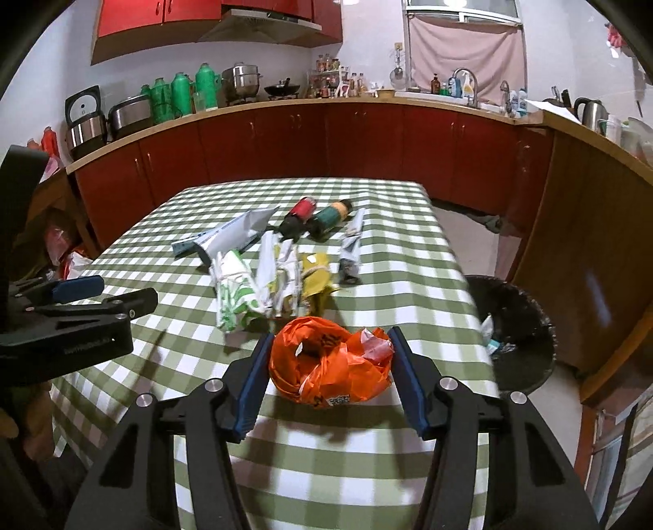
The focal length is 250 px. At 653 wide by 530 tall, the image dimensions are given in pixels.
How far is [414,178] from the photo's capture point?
1.68 meters

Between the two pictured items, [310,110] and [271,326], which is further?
[310,110]

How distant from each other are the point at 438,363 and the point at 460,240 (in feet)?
4.59

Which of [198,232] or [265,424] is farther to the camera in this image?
[198,232]

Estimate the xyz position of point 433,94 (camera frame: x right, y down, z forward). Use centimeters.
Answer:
(88.9, -155.1, 161.0)

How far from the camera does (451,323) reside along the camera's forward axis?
0.529ft

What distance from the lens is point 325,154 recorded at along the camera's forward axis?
195.3 centimetres

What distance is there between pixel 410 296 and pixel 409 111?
1725mm

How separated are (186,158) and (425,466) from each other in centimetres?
142.3

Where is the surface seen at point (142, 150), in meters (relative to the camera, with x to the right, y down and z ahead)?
(-0.890, -0.587, 0.824)

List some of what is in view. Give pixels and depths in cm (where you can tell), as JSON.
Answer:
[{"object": "crumpled orange plastic bag", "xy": [331, 363], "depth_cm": 9.6}, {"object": "green-white wrapper", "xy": [230, 294], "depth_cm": 15.5}, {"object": "black lined trash bin", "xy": [531, 302], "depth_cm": 31.1}, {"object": "red bottle", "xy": [299, 212], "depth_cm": 26.7}, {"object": "green bottle", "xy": [331, 216], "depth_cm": 25.9}, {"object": "yellow wrapper", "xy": [314, 277]}]

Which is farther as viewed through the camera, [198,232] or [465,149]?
[465,149]

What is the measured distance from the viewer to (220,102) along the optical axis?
135.2 cm

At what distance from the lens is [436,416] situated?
0.06 m

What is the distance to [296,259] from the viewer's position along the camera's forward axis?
208mm

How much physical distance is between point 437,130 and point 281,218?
157.9 cm

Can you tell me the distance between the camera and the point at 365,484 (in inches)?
3.29

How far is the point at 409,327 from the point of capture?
15.8 cm
